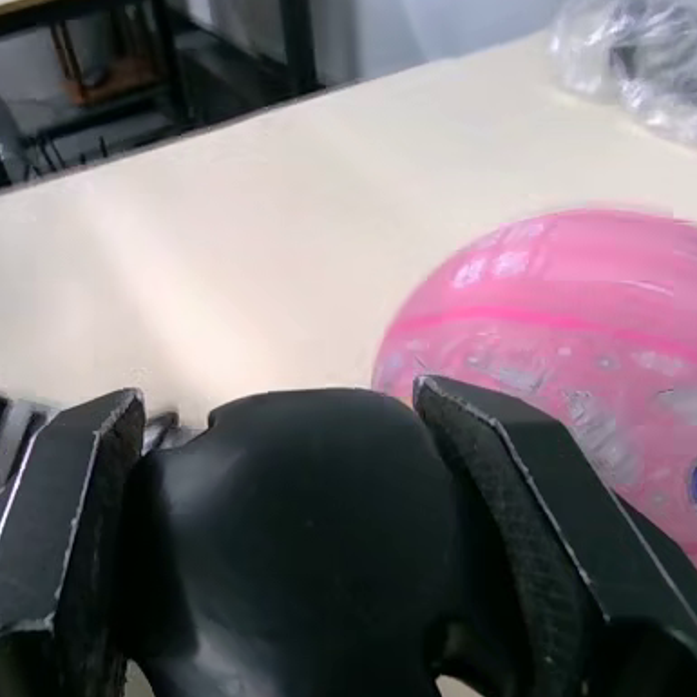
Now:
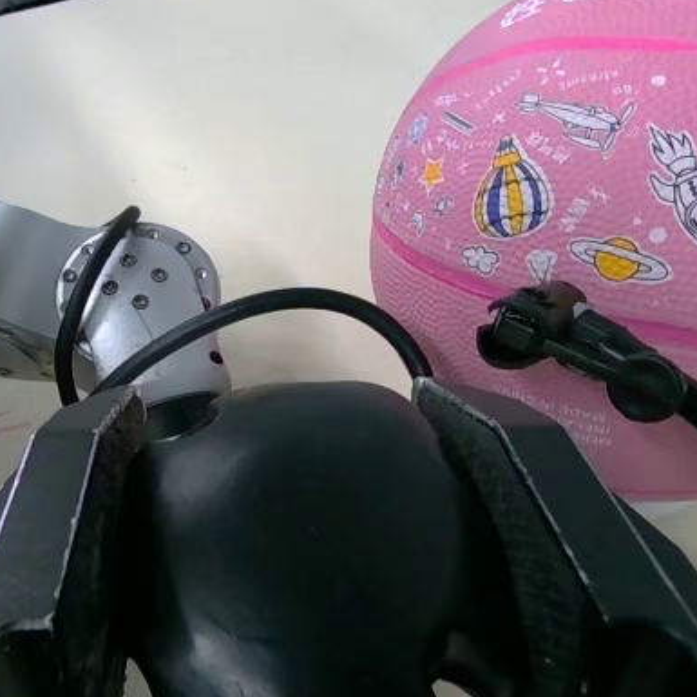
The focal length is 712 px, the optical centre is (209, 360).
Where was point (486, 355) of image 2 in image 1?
hidden
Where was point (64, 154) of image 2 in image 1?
[106, 318]
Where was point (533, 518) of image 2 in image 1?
on the gripper
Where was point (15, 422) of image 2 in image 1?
hidden
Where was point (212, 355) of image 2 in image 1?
hidden
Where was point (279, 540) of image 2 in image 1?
on the gripper
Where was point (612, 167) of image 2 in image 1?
hidden
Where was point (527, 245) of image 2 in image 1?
hidden
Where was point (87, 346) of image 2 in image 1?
hidden
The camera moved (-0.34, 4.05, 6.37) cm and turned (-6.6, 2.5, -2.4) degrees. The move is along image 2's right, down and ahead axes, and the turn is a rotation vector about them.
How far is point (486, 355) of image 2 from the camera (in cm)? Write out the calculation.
In image 1: hidden, so can't triangulate
Estimated depth: about 17.0 cm
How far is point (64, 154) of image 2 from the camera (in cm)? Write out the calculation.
In image 1: (106, 318)
Lens distortion: small
With the camera's turn undone = (106, 318) rotated by (6.6, -2.5, 2.4) degrees = (76, 229)
Parallax in y = 229 - 154 = 75 px
Pixels from centre = 229 - 360 = -131 px
Depth = (focal length * move down - pixels from centre * move ahead) / parallax = (712 * 4.05 - (-131) * 6.37) / 75 = (2883.6 - (-834.47)) / 75 = 3718.07 / 75 = 49.6 cm
